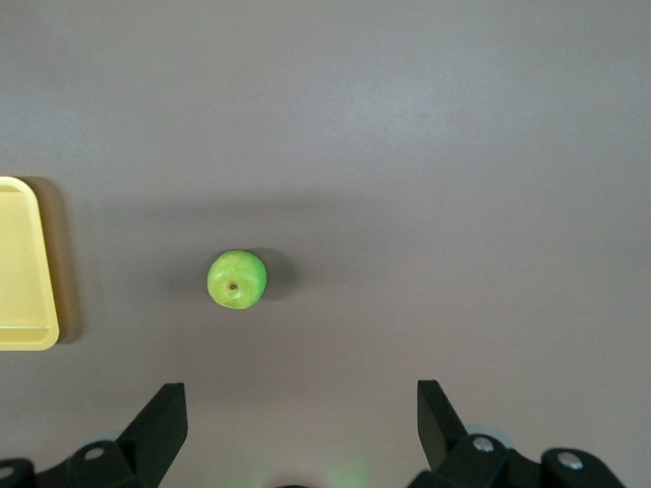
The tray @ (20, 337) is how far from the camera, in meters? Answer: 0.603 meters
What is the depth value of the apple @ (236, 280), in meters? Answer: 0.527 meters
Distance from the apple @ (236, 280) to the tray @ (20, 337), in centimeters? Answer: 37.3 centimeters
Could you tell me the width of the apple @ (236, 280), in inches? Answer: 3.2 inches
